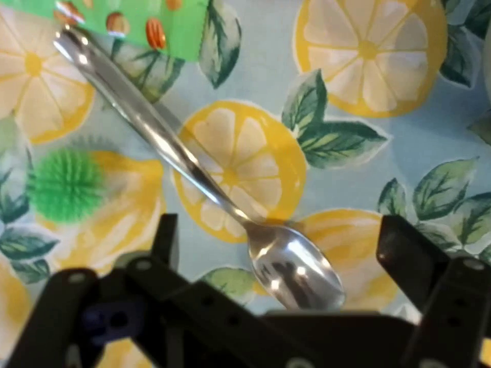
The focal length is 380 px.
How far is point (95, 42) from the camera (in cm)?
19.2
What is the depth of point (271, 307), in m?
0.232
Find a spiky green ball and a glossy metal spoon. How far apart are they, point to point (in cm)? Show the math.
Spiky green ball: pixel (65, 185), depth ≈ 21.0 cm
Glossy metal spoon: pixel (200, 176), depth ≈ 20.6 cm
Offset in the image plane ≈ 7.6 cm
Depth offset = 21.0 - 20.6 = 0.4 cm
Total distance = √(offset in the image plane² + depth offset²) = √(7.6² + 0.4²) = 7.6 cm
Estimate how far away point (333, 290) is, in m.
0.206
